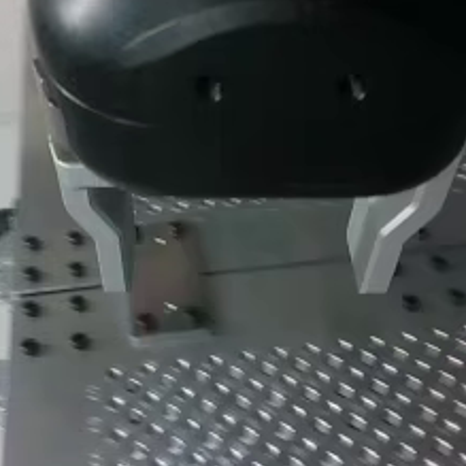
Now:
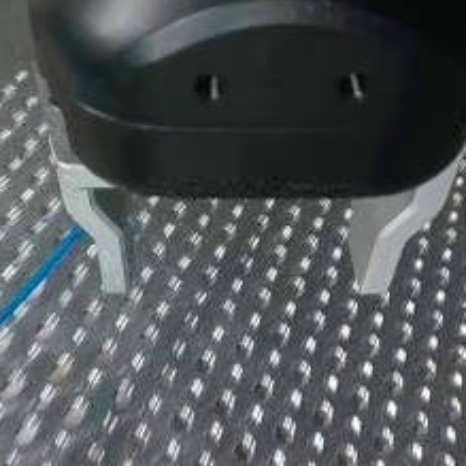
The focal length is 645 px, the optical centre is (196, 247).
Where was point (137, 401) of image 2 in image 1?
out of view
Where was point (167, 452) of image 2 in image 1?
out of view
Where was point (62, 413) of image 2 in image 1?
out of view
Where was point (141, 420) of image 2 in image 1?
out of view
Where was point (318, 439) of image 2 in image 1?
out of view
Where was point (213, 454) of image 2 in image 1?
out of view
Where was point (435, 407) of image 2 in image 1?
out of view
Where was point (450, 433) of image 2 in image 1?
out of view
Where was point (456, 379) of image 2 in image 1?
out of view
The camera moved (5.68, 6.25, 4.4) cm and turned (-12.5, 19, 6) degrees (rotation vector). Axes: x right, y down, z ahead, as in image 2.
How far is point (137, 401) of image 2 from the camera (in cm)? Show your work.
Same point in image 1: out of view, so can't triangulate
Depth by eye ≈ 27.4 cm
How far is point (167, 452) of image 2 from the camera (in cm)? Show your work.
Same point in image 1: out of view, so can't triangulate
Depth by eye ≈ 26.4 cm
